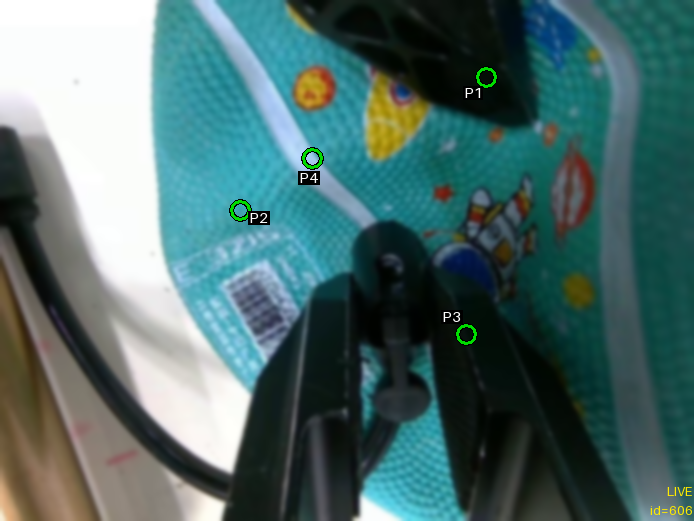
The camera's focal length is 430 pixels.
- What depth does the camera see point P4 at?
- 3.9 inches
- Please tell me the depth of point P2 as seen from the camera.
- 4.1 inches
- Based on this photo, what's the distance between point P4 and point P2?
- 0.9 inches
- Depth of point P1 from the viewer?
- 2.9 inches
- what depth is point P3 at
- 2.8 inches
